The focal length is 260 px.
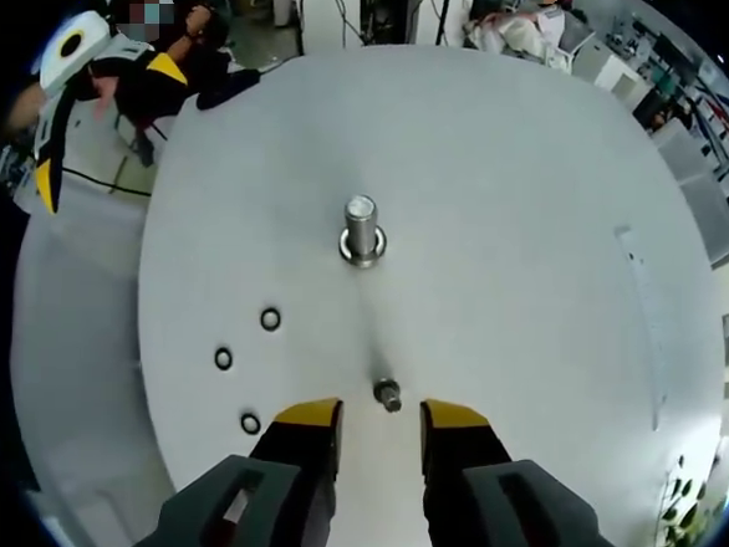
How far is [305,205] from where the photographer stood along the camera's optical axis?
0.225 metres

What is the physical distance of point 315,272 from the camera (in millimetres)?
205

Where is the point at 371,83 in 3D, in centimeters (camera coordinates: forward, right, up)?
(29.2, 0.8, 25.8)

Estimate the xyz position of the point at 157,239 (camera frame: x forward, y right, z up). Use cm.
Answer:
(22.3, -22.6, 4.1)

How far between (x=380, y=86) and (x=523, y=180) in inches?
8.60

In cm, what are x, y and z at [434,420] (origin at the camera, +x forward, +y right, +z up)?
(8.1, 2.5, -5.2)

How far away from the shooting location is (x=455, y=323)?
0.190 metres

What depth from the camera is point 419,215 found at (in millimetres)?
220

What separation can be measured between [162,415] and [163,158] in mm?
325

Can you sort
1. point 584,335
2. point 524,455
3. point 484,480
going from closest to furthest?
1. point 484,480
2. point 524,455
3. point 584,335

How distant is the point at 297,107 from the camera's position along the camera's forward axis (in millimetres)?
276

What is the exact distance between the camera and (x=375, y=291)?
0.199 metres

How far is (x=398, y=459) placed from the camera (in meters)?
0.157

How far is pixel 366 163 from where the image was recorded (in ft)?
0.787

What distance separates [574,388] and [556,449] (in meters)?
0.059

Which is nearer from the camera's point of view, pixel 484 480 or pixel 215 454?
pixel 484 480

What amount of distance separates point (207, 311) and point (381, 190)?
0.609 feet

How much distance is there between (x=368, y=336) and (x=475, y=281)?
9.6 centimetres

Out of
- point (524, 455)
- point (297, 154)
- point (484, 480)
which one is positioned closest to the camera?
point (484, 480)

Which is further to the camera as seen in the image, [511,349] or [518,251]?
[518,251]

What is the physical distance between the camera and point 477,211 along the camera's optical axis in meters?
0.221

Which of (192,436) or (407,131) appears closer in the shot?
(192,436)

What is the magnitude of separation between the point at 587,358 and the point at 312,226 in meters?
0.284
